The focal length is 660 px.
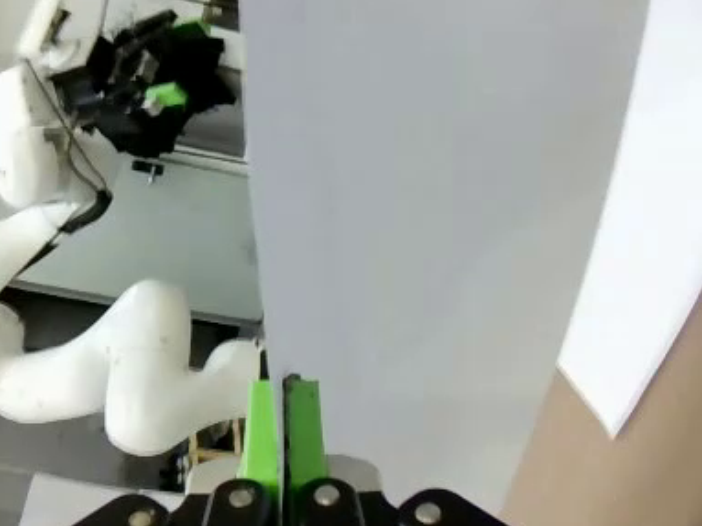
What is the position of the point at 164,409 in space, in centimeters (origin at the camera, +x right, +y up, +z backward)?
(-24.2, -19.6, -83.3)

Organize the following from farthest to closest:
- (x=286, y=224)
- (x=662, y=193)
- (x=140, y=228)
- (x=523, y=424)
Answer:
1. (x=140, y=228)
2. (x=662, y=193)
3. (x=523, y=424)
4. (x=286, y=224)

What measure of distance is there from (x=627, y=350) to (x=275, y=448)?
288 millimetres

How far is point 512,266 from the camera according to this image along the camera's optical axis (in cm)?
17.3

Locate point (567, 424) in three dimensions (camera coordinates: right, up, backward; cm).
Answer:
(13.5, -10.1, -39.0)

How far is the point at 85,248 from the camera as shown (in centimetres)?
479.7

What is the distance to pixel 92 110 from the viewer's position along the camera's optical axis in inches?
26.07

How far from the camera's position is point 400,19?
0.13m

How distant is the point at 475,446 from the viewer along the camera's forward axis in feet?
0.64

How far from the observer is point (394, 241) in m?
0.15

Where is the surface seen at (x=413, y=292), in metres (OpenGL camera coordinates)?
(0.015, -0.007, -0.159)

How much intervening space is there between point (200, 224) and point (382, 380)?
4.79 metres

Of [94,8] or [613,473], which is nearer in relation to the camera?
[613,473]

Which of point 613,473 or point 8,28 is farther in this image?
point 8,28

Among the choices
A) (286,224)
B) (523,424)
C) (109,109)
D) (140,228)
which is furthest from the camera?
(140,228)

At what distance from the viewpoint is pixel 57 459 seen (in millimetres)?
3525

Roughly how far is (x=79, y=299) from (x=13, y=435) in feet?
5.62

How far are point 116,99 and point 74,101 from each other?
0.06 metres

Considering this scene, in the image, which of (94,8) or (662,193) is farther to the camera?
(94,8)

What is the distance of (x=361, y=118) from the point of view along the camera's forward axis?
13.6 cm

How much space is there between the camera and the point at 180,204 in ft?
15.47

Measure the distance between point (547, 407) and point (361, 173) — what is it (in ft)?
1.05

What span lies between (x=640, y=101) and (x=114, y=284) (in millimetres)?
5034
